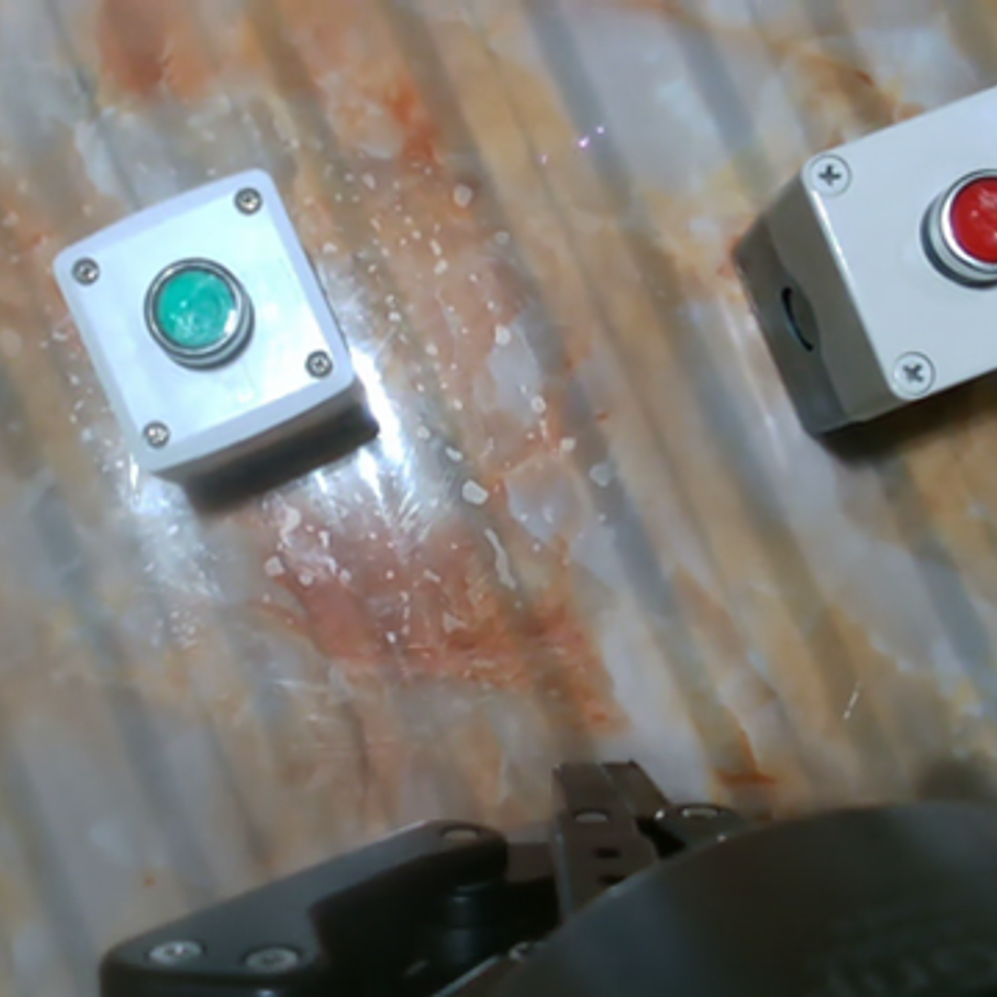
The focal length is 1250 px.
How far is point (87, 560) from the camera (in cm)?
43.5
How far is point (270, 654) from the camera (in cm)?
43.1
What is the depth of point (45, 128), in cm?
44.7
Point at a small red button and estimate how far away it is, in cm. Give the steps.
Location: (992, 220)
Opposite edges: (994, 178), (994, 264)
Apparent size = 264 - 178 = 86 px
Physical size ≈ 2.3 cm
Distance = focal length × physical size / apparent size = 1250 × 2.3 / 86 = 33.4 cm
